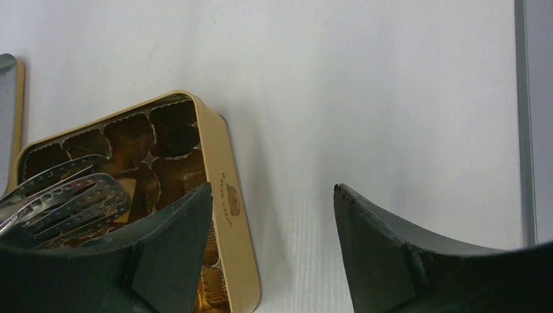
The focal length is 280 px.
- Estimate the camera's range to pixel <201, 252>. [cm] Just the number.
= 12.4
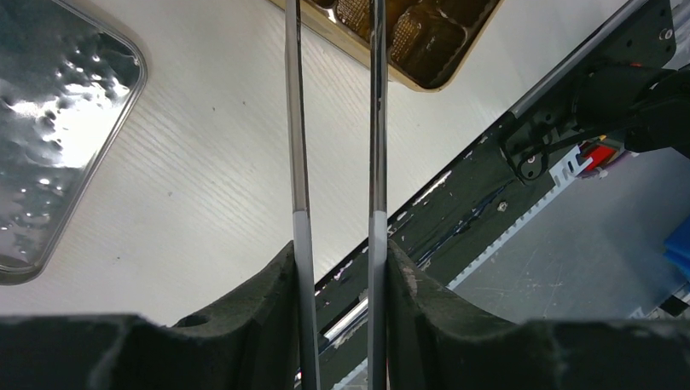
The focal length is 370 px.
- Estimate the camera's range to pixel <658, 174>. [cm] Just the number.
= 45.1
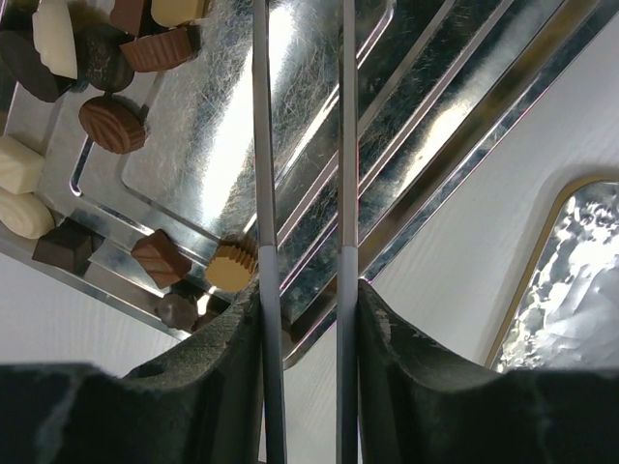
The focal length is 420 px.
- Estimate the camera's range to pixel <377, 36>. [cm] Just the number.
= 21.1
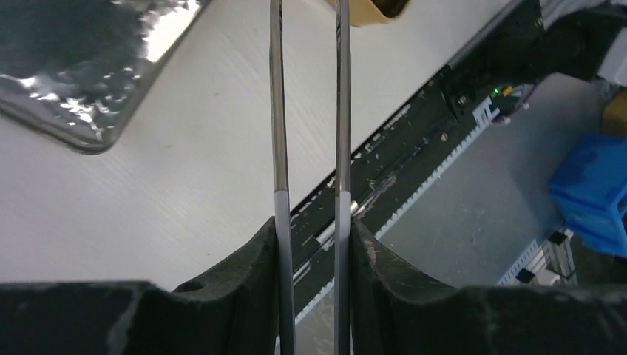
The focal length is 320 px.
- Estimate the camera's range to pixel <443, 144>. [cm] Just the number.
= 45.2
